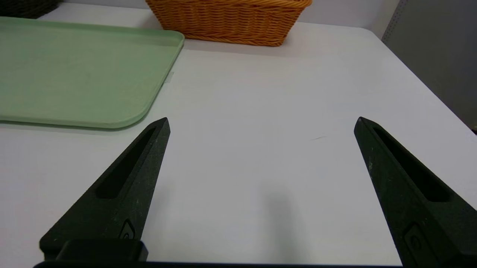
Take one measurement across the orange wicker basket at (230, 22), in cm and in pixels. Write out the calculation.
Real span ≈ 23.9 cm
Opposite edges: (160, 23), (294, 23)
Apparent span = 294 − 160 = 134 px
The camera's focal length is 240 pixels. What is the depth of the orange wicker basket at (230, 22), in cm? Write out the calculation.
Distance = focal length × real span / apparent span = 240 × 23.9 / 134 = 42.8 cm
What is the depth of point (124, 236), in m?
0.073
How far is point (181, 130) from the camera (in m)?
0.270
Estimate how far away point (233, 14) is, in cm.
40.6
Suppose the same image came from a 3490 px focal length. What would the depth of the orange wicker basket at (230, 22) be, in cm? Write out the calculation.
Distance = focal length × real span / apparent span = 3490 × 23.9 / 134 = 622.5 cm
